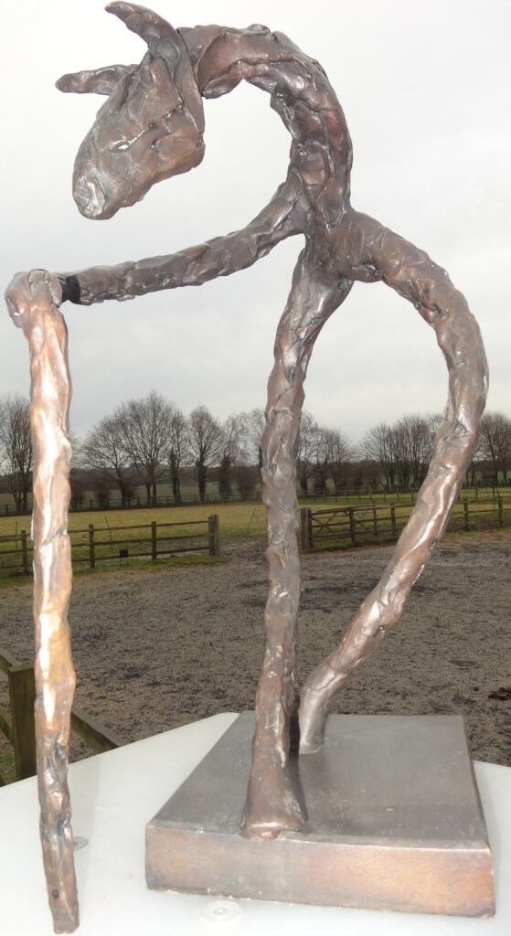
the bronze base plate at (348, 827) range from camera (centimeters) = 51.1
